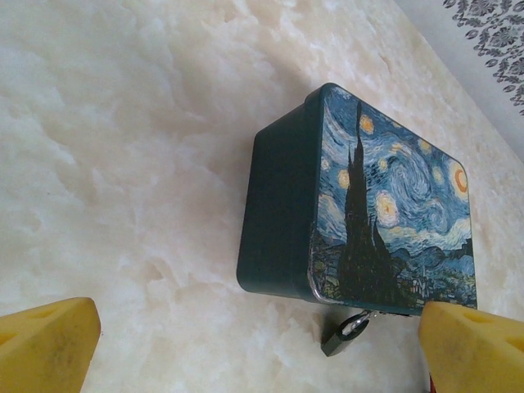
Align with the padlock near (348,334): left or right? right
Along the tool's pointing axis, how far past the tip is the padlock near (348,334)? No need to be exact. around 9 centimeters
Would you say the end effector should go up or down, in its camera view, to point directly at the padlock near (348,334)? down
